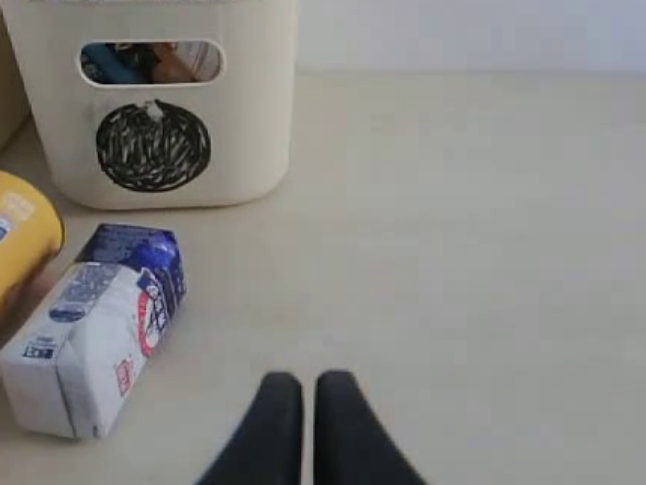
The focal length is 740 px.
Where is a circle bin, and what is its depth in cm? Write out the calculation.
Position in the image: (210, 139)
Edges: (16, 56), (293, 52)
Span in the image = √((293 - 16)² + (56 - 52)²) = 277 px
Actual span ≈ 15.7 cm
Depth = focal length · actual span / span in the image = 740 · 15.7 / 277 = 41.9 cm
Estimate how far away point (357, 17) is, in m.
0.64
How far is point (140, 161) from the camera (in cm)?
45.4
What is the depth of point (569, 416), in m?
0.35
